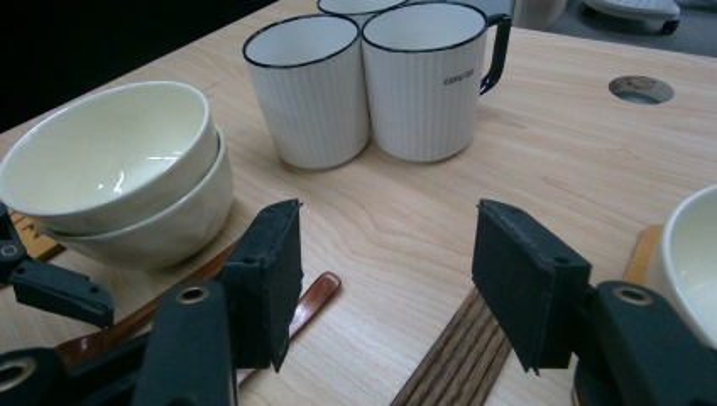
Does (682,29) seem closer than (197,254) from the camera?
No

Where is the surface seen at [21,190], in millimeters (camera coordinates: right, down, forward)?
(-190, -7, 206)

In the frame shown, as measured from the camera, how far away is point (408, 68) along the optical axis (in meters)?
0.235

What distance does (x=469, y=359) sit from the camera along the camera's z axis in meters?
0.185

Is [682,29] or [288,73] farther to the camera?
[682,29]

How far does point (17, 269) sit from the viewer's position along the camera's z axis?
0.153 metres

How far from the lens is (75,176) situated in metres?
0.244

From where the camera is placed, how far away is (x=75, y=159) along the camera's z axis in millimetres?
245

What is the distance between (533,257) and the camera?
0.074m

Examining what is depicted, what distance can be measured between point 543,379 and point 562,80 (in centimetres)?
29.1

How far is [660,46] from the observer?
1437 mm

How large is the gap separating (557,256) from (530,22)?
5.739 ft

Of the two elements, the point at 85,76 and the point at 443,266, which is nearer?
the point at 443,266

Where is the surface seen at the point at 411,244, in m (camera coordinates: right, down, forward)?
(0.036, 0.028, 0.244)

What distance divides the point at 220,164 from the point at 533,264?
0.654ft

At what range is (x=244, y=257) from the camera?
0.237ft

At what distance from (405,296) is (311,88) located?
0.485 feet
